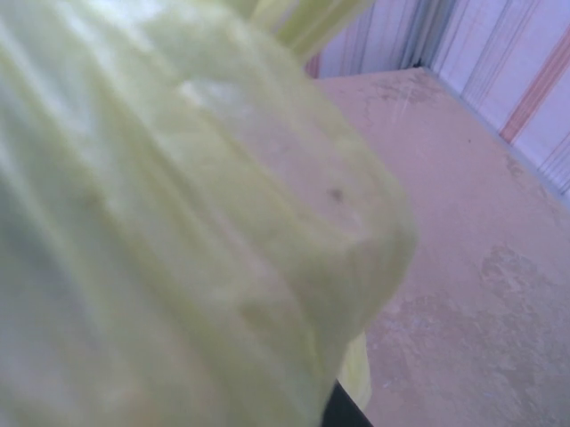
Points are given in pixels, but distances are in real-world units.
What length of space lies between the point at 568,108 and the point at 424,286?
37.6cm

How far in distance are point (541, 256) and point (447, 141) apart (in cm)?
23.8

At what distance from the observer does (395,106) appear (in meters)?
0.666

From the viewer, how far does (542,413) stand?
336 mm

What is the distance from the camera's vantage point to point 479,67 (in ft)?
2.194

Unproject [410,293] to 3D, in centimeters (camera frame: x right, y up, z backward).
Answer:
(15.0, -9.7, -41.4)

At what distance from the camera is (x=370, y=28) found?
0.745m

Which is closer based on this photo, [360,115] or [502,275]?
[502,275]

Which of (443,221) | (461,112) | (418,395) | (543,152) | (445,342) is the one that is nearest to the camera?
(418,395)

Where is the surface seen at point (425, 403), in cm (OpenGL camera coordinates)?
(13.8, -18.7, -33.8)

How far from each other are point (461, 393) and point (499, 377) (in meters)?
0.047

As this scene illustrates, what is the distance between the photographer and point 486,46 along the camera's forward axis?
64.6cm

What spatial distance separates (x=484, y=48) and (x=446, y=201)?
13.79 inches

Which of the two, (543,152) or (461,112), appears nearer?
(543,152)

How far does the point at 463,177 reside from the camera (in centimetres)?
54.5

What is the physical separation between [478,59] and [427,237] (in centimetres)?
42.5

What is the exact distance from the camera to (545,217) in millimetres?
499

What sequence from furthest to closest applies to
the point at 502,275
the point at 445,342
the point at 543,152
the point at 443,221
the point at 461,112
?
the point at 461,112, the point at 543,152, the point at 443,221, the point at 502,275, the point at 445,342

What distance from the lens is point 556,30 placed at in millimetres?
527

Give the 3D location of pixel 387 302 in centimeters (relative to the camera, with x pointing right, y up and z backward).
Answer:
(12.1, -10.5, -40.4)

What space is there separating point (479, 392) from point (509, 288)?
0.141 metres

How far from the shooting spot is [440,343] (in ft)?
1.232
